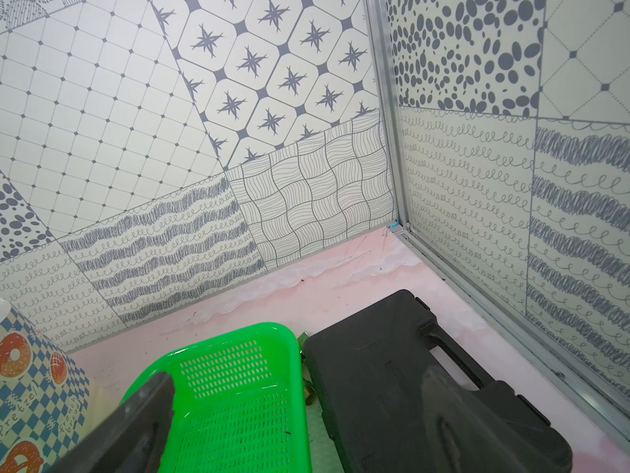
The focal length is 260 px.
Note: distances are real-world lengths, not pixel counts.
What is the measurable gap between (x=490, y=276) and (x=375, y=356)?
1.007ft

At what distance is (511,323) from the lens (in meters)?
0.45

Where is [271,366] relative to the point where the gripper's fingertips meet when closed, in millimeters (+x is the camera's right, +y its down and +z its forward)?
(-62, 140, 316)

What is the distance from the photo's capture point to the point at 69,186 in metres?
0.52

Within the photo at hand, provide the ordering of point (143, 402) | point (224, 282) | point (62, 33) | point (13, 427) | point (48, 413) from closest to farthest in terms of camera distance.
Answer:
point (143, 402) → point (13, 427) → point (48, 413) → point (62, 33) → point (224, 282)

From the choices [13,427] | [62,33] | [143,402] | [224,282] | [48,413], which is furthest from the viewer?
[224,282]

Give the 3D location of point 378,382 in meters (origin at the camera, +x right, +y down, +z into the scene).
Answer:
(0.074, 0.162, 0.324)

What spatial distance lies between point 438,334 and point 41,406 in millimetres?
501

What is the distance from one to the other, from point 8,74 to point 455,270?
0.93 m

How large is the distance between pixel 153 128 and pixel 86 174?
174mm

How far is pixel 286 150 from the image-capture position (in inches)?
23.87

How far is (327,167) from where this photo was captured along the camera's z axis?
25.47 inches

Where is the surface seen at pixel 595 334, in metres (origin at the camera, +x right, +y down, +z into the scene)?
(0.346, 0.113, 0.360)

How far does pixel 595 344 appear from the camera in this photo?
1.203 feet

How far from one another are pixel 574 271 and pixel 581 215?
75 millimetres

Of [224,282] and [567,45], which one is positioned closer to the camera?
[567,45]

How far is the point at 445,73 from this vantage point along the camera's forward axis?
42.9cm

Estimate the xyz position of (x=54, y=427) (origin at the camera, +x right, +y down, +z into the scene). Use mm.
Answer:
(-314, 214, 296)

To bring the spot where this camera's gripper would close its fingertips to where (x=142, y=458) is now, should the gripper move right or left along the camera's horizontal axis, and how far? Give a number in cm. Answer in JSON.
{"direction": "left", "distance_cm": 4.4}

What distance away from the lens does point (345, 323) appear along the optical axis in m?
0.41

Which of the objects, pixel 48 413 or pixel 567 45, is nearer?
pixel 567 45

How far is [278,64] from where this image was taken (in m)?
0.53

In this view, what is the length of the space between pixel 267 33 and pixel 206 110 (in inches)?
7.30

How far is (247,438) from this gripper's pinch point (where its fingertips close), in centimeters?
35.7

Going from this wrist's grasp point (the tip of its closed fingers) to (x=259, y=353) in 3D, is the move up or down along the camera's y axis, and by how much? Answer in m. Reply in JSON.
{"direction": "down", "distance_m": 0.121}

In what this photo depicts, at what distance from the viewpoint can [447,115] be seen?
0.46 meters

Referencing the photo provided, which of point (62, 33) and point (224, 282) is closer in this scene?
point (62, 33)
